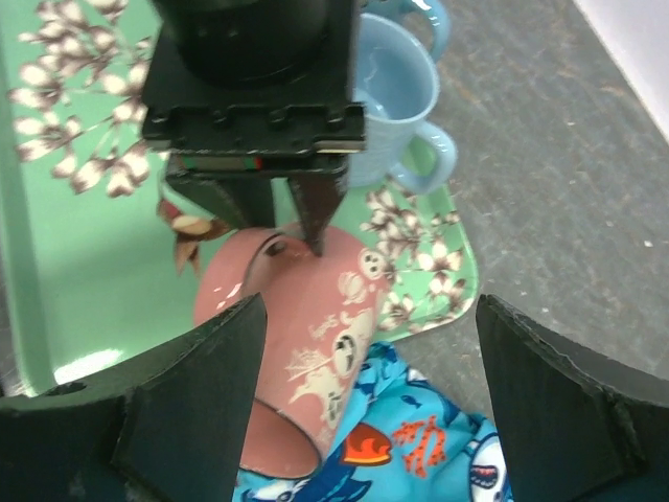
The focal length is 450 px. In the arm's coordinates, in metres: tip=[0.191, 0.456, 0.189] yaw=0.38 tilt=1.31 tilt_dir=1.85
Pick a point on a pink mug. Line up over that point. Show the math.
Pink mug: pixel (323, 293)
Going straight down, the gripper lands at: (318, 341)
Gap right in the image ≈ 0.004 m
Gap up in the image ≈ 0.026 m
Image right, in the arm's axes = (cos(yaw), sin(yaw)) = (cos(0.38), sin(0.38)) = (0.929, 0.371)
Image up, in the arm's axes = (-sin(yaw), cos(yaw)) = (-0.371, 0.929)
Move = gap right × image right + gap up × image up = 0.004 × (0.929, 0.371) + 0.026 × (-0.371, 0.929) = (-0.006, 0.026) m
Target = tip + move = (0.191, 0.456) + (-0.006, 0.026) = (0.185, 0.482) m
Distance to move = √((-0.006)² + 0.026²) = 0.027 m
Lined up to begin with (within 0.02 m)? 0.027 ≥ 0.02, so no
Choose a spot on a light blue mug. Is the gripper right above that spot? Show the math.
Light blue mug: pixel (397, 75)
Going straight down, the gripper lands at: (318, 341)
Gap right in the image ≈ 0.060 m
Gap up in the image ≈ 0.213 m
Image right, in the arm's axes = (cos(yaw), sin(yaw)) = (cos(0.38), sin(0.38)) = (0.929, 0.371)
Image up, in the arm's axes = (-sin(yaw), cos(yaw)) = (-0.371, 0.929)
Move = gap right × image right + gap up × image up = 0.060 × (0.929, 0.371) + 0.213 × (-0.371, 0.929) = (-0.023, 0.220) m
Target = tip + move = (0.191, 0.456) + (-0.023, 0.220) = (0.168, 0.676) m
Distance to move = √((-0.023)² + 0.220²) = 0.221 m
Lined up (within 0.02 m)? 0.221 ≥ 0.02, so no
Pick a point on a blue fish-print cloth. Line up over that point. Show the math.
Blue fish-print cloth: pixel (418, 454)
Going straight down, the gripper lands at: (318, 341)
Gap right in the image ≈ 0.093 m
Gap up in the image ≈ -0.049 m
Image right, in the arm's axes = (cos(yaw), sin(yaw)) = (cos(0.38), sin(0.38)) = (0.929, 0.371)
Image up, in the arm's axes = (-sin(yaw), cos(yaw)) = (-0.371, 0.929)
Move = gap right × image right + gap up × image up = 0.093 × (0.929, 0.371) + (-0.049) × (-0.371, 0.929) = (0.105, -0.011) m
Target = tip + move = (0.191, 0.456) + (0.105, -0.011) = (0.296, 0.445) m
Distance to move = √(0.105² + (-0.011)²) = 0.106 m
Lined up to begin with (within 0.02 m)? 0.106 ≥ 0.02, so no
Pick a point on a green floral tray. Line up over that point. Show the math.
Green floral tray: pixel (101, 295)
Going straight down, the gripper lands at: (318, 341)
Gap right in the image ≈ -0.110 m
Gap up in the image ≈ 0.040 m
Image right, in the arm's axes = (cos(yaw), sin(yaw)) = (cos(0.38), sin(0.38)) = (0.929, 0.371)
Image up, in the arm's axes = (-sin(yaw), cos(yaw)) = (-0.371, 0.929)
Move = gap right × image right + gap up × image up = -0.110 × (0.929, 0.371) + 0.040 × (-0.371, 0.929) = (-0.117, -0.004) m
Target = tip + move = (0.191, 0.456) + (-0.117, -0.004) = (0.074, 0.452) m
Distance to move = √((-0.117)² + (-0.004)²) = 0.117 m
Lined up to begin with (within 0.02 m)? 0.117 ≥ 0.02, so no
